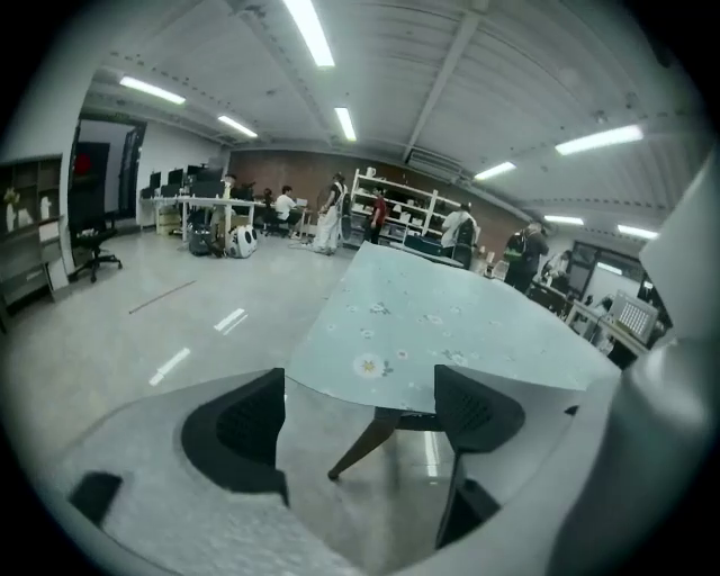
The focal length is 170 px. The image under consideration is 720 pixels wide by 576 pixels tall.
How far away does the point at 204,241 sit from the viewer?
1.632 metres

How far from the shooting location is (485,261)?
13.971 feet

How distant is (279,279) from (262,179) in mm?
4457

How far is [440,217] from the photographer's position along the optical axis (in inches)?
153.75

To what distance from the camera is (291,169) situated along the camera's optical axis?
410.7 cm

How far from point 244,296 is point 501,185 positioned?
5790mm

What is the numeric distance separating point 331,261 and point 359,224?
170.9 cm

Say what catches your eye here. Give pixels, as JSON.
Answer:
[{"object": "table", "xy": [366, 438]}]

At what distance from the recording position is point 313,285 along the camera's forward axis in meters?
1.792

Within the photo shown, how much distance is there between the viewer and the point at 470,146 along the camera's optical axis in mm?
2397

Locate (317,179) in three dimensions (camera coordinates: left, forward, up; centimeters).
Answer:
(115.8, 420.3, 299.5)

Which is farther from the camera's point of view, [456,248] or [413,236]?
[456,248]

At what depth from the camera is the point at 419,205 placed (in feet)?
13.191

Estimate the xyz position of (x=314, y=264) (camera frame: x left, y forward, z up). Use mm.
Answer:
(667, 2460, 320)

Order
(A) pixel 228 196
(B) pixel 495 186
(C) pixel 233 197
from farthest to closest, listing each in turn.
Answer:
(B) pixel 495 186 > (C) pixel 233 197 > (A) pixel 228 196

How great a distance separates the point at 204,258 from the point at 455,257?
3.432 metres

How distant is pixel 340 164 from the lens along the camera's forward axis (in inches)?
159.60

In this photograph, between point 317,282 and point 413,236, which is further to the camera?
point 317,282
